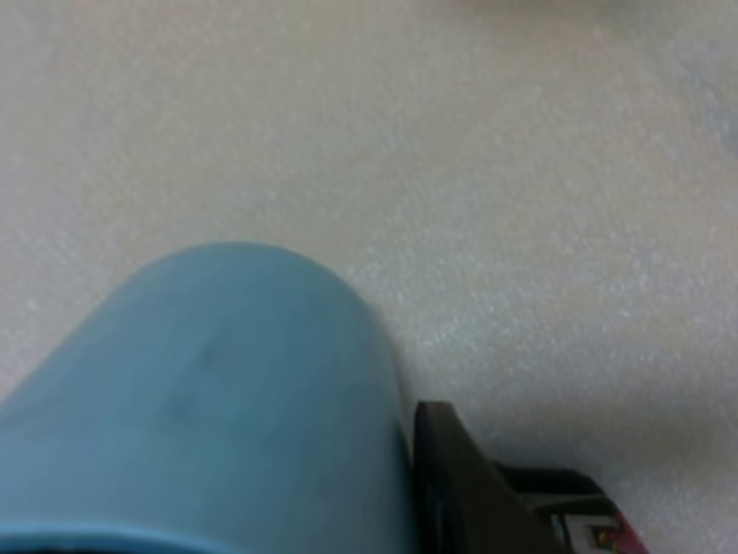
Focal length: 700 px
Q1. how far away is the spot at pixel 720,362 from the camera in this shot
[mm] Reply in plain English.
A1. The distance from the camera to the spot at pixel 720,362 is 174 millimetres.

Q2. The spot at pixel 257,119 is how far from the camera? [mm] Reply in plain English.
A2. The spot at pixel 257,119 sits 153 millimetres from the camera.

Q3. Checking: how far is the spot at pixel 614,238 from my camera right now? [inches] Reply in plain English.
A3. The range from the camera to the spot at pixel 614,238 is 6 inches.

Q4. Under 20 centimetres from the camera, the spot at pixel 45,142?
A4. Yes.

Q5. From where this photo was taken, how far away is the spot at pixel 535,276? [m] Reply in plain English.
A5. From the viewpoint of this photo, the spot at pixel 535,276 is 0.17 metres away.

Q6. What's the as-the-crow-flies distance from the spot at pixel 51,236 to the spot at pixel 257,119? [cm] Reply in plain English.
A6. From the spot at pixel 51,236 to the spot at pixel 257,119 it is 5 centimetres.

